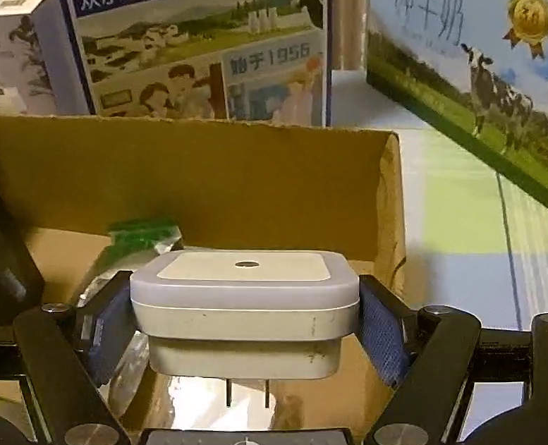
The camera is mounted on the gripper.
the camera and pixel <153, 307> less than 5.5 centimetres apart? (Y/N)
N.

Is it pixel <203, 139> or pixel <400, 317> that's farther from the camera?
pixel <203, 139>

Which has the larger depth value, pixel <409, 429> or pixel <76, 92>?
pixel <76, 92>

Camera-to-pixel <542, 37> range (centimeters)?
37.2

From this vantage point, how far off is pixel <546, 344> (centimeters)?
7.9

